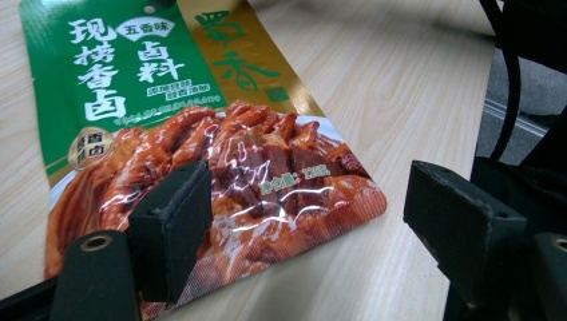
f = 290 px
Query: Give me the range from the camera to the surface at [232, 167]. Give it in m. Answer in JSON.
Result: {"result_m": 0.160}
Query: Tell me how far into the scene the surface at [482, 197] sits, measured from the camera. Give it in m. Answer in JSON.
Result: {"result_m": 0.072}
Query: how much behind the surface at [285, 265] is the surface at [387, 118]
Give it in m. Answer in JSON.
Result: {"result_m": 0.064}
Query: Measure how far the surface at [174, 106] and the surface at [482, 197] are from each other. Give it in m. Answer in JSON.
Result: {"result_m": 0.165}
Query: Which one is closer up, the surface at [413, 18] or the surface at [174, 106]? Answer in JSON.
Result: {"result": "surface at [174, 106]"}
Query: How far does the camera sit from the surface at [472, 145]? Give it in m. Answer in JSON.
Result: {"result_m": 0.203}
